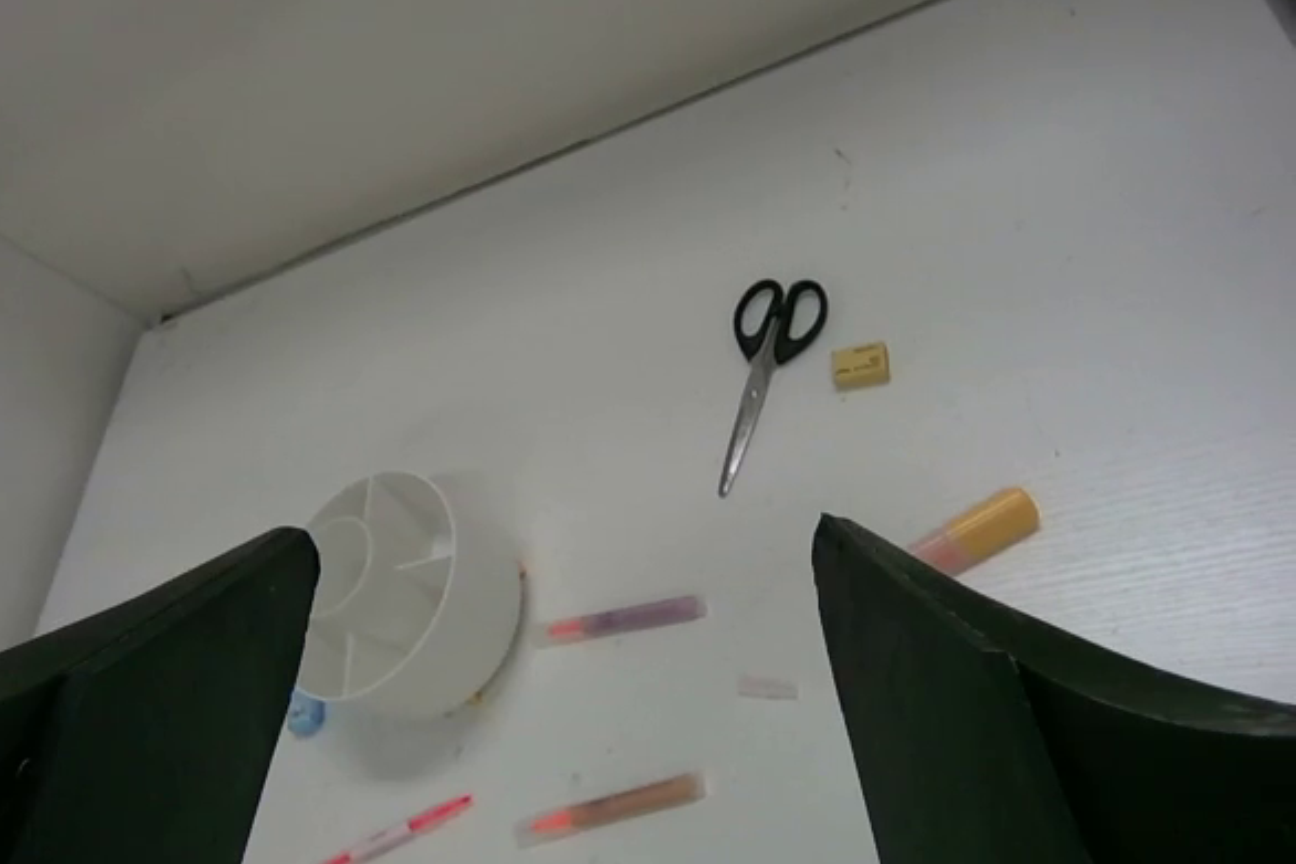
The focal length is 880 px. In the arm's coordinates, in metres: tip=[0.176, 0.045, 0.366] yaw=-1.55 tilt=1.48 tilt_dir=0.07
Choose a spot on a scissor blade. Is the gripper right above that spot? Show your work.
Scissor blade: pixel (761, 367)
Going straight down, the gripper lands at: (950, 834)
Error right in the picture ≈ -0.053 m
Error up in the picture ≈ 0.285 m
Picture right, in the arm's axes = (cos(yaw), sin(yaw)) = (cos(-1.55), sin(-1.55)) = (0.021, -1.000)
Picture up, in the arm's axes = (-sin(yaw), cos(yaw)) = (1.000, 0.021)
Move = error right × picture right + error up × picture up = -0.053 × (0.021, -1.000) + 0.285 × (1.000, 0.021) = (0.284, 0.059) m
Target = tip + move = (0.176, 0.045) + (0.284, 0.059) = (0.460, 0.104) m
Distance to move = √(0.284² + 0.059²) = 0.290 m
Lined up (within 0.02 m)? 0.290 ≥ 0.02, so no
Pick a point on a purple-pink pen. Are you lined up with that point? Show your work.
Purple-pink pen: pixel (669, 610)
Going straight down, the gripper lands at: (950, 834)
Error right in the picture ≈ -0.133 m
Error up in the picture ≈ 0.136 m
Picture right, in the arm's axes = (cos(yaw), sin(yaw)) = (cos(-1.55), sin(-1.55)) = (0.021, -1.000)
Picture up, in the arm's axes = (-sin(yaw), cos(yaw)) = (1.000, 0.021)
Move = error right × picture right + error up × picture up = -0.133 × (0.021, -1.000) + 0.136 × (1.000, 0.021) = (0.133, 0.136) m
Target = tip + move = (0.176, 0.045) + (0.133, 0.136) = (0.309, 0.181) m
Distance to move = √(0.133² + 0.136²) = 0.190 m
Lined up (within 0.02 m)? 0.190 ≥ 0.02, so no
